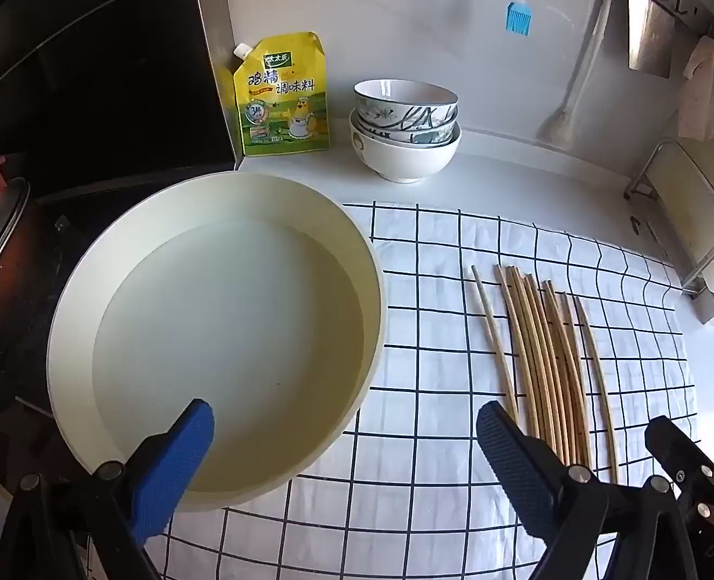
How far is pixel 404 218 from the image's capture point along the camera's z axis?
35.1 centimetres

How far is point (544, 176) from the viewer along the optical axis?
447 mm

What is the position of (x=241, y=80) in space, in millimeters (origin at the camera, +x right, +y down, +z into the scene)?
(-151, -286, 362)

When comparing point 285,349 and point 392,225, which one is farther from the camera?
point 392,225

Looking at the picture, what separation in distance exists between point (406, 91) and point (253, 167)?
0.759ft

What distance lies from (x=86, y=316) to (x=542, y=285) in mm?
478

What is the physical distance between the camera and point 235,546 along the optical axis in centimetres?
18.3

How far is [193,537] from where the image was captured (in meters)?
0.183

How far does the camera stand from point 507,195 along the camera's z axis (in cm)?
41.2

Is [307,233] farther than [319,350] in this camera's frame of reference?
Yes

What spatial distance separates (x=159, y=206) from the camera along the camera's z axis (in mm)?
286

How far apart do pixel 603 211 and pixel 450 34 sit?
356 millimetres

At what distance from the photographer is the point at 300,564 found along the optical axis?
0.181m

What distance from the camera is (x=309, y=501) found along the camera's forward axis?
0.212 metres

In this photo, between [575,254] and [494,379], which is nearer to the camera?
[494,379]

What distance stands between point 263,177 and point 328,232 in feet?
0.269

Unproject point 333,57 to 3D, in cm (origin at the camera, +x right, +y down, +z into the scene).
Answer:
(-2.8, -30.7, 35.6)

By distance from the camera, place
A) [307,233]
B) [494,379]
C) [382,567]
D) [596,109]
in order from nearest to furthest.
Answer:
1. [382,567]
2. [494,379]
3. [307,233]
4. [596,109]

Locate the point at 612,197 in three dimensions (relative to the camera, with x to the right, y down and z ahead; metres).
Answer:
(0.456, -0.172, 0.442)

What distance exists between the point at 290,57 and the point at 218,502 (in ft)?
1.562

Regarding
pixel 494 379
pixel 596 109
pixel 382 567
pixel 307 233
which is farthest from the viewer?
pixel 596 109

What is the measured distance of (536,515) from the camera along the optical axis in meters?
0.061

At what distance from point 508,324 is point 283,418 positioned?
22.4 centimetres
